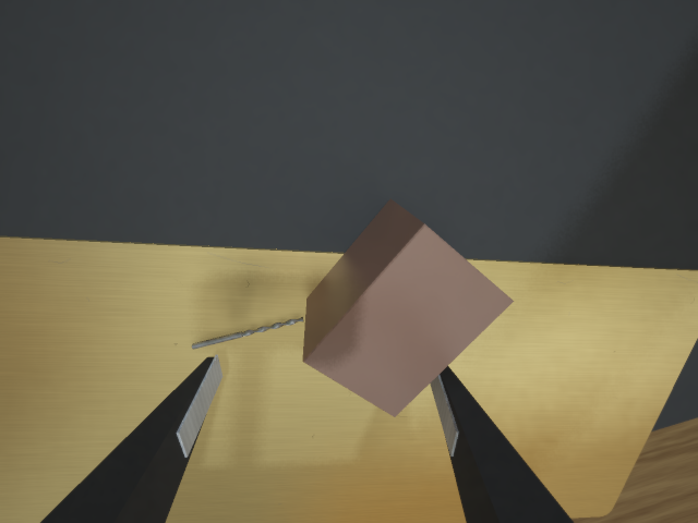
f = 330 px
Camera-to-block at (x=396, y=311) range? Reply in plain English.
Roughly 0.113 meters from the viewpoint.
Okay, the point at (x=83, y=175) versus the point at (x=149, y=404): which one's closer to the camera? Reply in plain English.
The point at (x=83, y=175) is in front.
Give me the range from the camera to the point at (x=80, y=0). Reply in plain English.
It's about 0.120 meters away.
The point at (x=613, y=392) is how far from the camera? Reply in plain English.
Around 0.207 meters.
From this vantage point, how far off is the point at (x=436, y=69)? Reply in plain English.
Somewhere near 0.138 meters.
What's the distance to the point at (x=236, y=394) from the camera position? Reply in plain English.
That's 0.182 meters.
How far is the point at (x=608, y=376) from where the picture was taken? Reply in plain English.
Its depth is about 0.202 meters.
Distance, the block at (x=396, y=311) to the point at (x=80, y=0)? Reply in plain English.
roughly 0.161 meters
